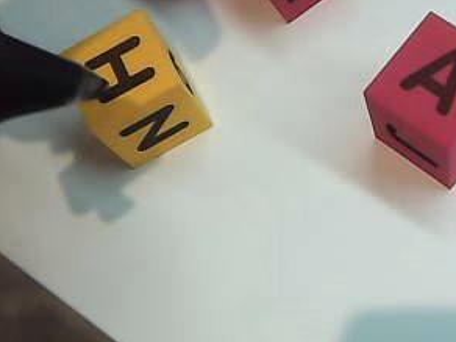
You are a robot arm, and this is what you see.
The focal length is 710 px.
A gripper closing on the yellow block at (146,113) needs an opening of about 5.2 cm.
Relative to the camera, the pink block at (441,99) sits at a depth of 31.8 cm.
